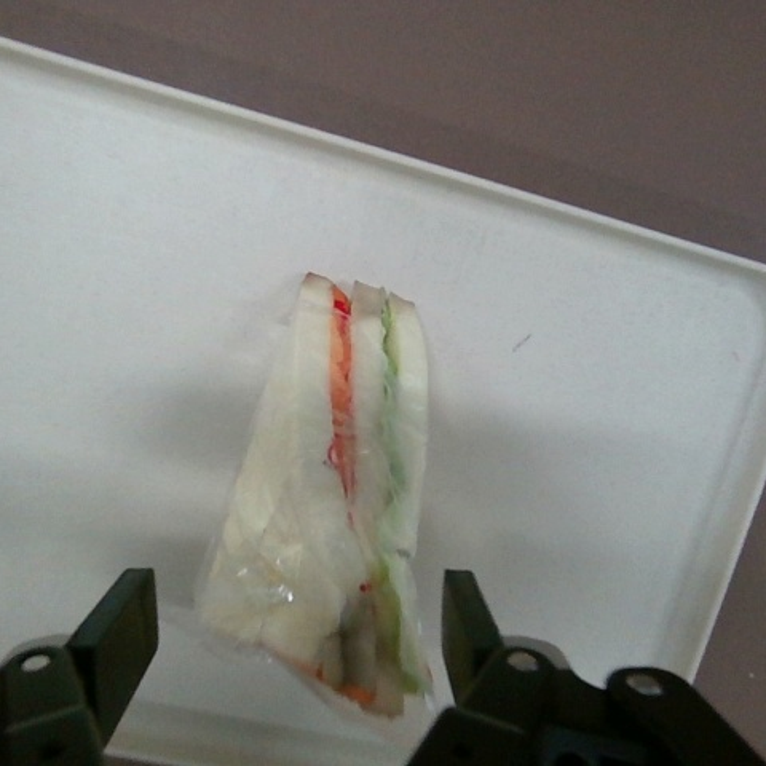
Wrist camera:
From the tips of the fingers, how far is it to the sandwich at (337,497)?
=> approximately 49 millimetres
